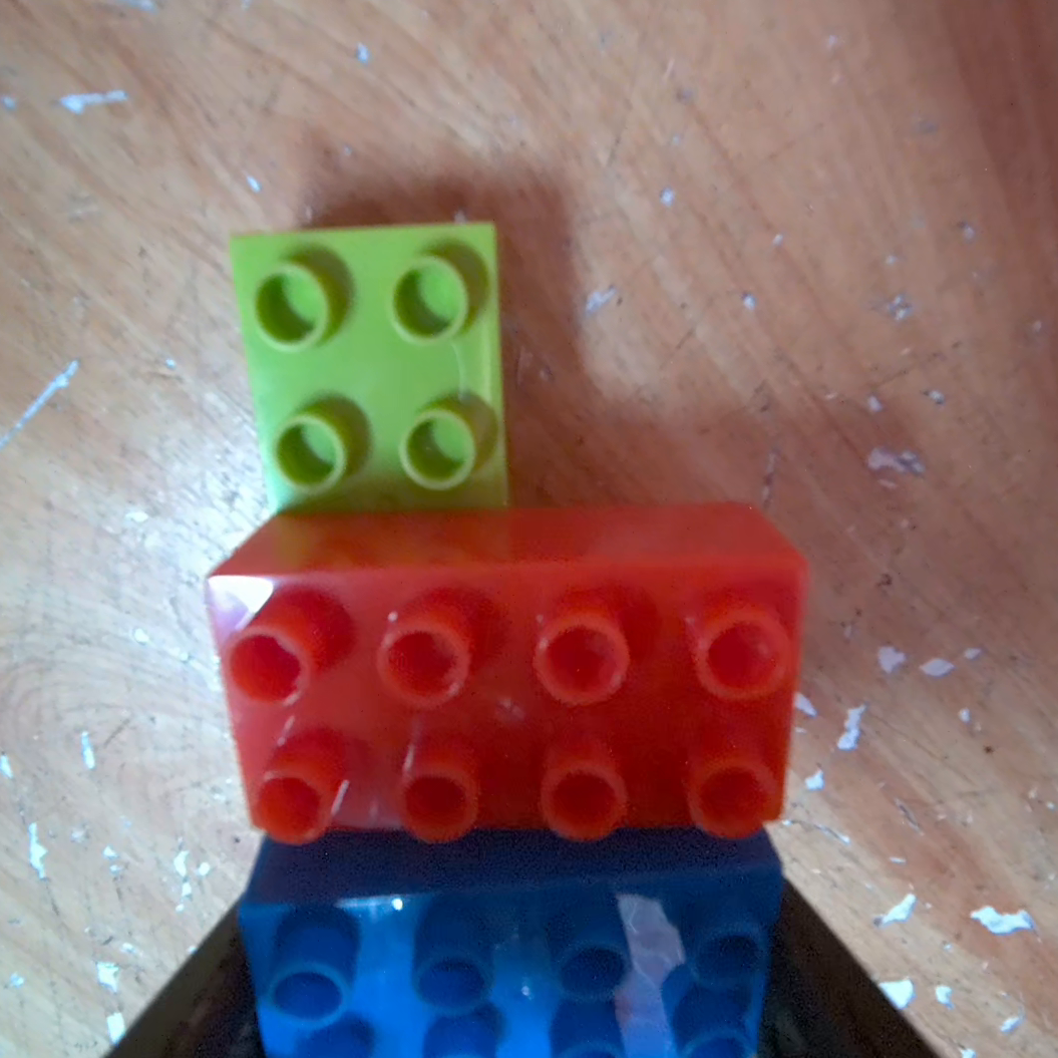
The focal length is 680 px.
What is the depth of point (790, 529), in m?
0.108
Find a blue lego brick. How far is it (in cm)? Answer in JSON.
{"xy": [418, 1008], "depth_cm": 7.8}
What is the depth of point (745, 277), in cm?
9.7
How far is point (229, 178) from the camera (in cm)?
9.5
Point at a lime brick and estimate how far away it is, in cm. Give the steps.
Position in the image: (372, 310)
Edges: (250, 375), (500, 364)
Apparent span = √((500 - 250)² + (375 - 364)²) = 250 px
Actual span ≈ 3.1 cm
Distance = focal length × actual span / apparent span = 680 × 3.1 / 250 = 8.4 cm
